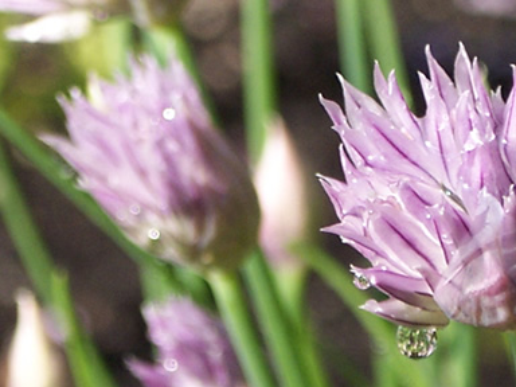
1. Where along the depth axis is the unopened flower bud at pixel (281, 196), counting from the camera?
21.3 centimeters
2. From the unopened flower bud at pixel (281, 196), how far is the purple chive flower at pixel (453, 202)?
7.7 centimeters
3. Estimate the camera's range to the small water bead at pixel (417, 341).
15.6 centimeters
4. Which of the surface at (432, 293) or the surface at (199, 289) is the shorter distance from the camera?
the surface at (432, 293)
